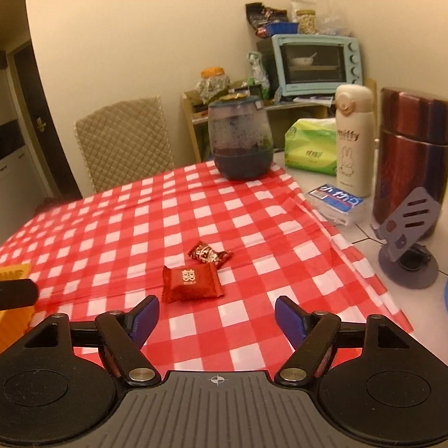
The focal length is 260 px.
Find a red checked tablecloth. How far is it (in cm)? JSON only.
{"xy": [135, 221], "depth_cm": 46.1}
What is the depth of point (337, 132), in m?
0.36
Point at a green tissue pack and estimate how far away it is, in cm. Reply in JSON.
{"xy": [311, 146], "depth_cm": 48.0}
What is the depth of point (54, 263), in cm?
40.5
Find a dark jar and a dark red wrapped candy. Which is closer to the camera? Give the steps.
Dark jar: pixel (240, 138), depth ~ 45.6 cm
Dark red wrapped candy: pixel (209, 254), depth ~ 32.6 cm
Comparison: 32.6 < 45.6
Closer to the camera: dark red wrapped candy
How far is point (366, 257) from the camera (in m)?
0.29
